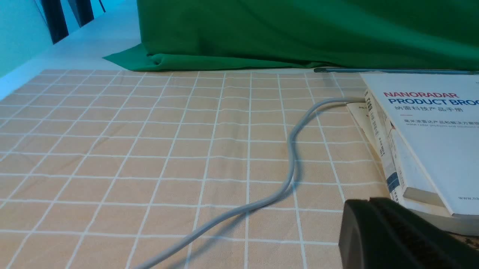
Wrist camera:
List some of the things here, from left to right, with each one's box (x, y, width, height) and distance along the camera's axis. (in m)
1. green cloth: [105, 0, 374, 71], 0.560 m
2. white book: [347, 103, 32, 52], 0.443 m
3. white book: [351, 110, 128, 126], 0.263 m
4. white book: [361, 74, 118, 147], 0.376 m
5. white book: [384, 114, 60, 92], 0.283 m

